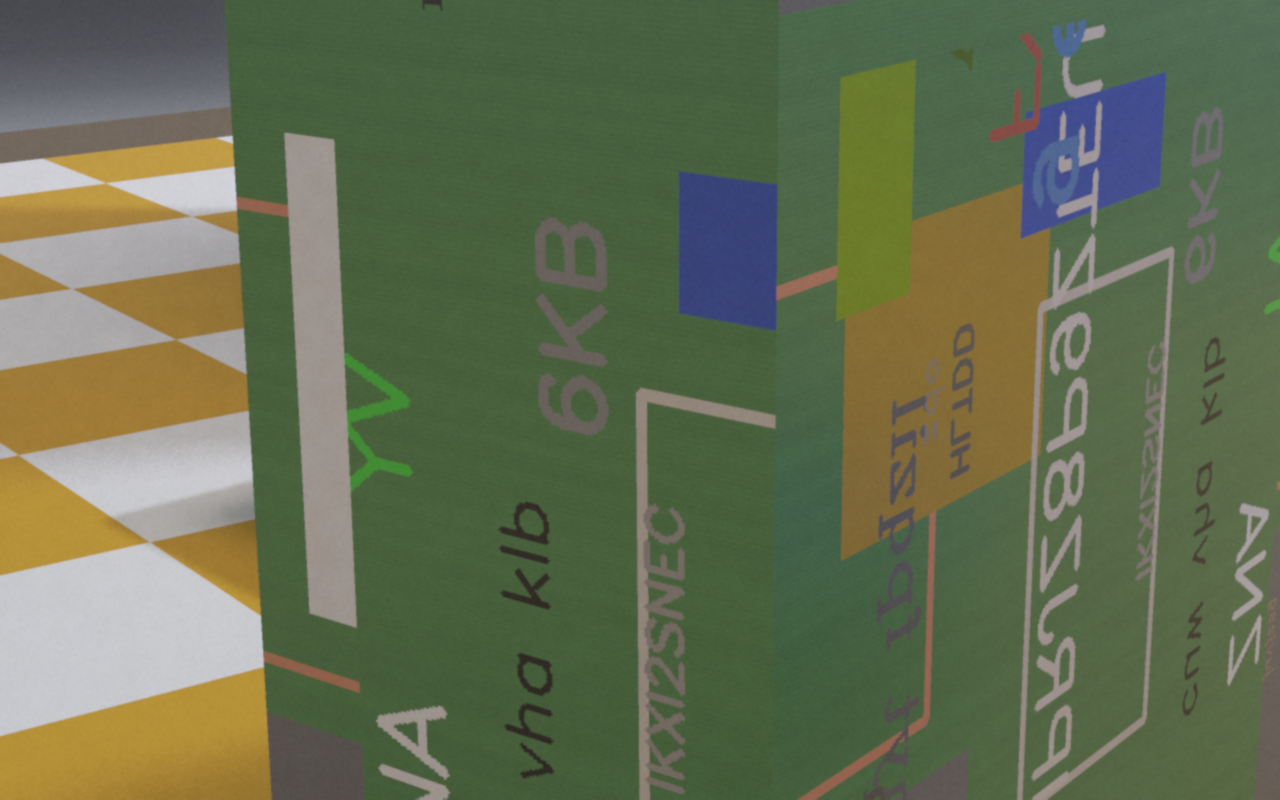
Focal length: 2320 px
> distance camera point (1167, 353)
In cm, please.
about 24 cm
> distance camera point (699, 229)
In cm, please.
about 18 cm
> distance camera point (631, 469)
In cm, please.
about 19 cm
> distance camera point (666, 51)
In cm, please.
about 18 cm
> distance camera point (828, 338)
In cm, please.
about 18 cm
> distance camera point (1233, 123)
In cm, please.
about 24 cm
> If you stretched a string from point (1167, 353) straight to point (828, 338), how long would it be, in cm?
about 7 cm
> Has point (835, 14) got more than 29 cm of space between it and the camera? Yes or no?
no
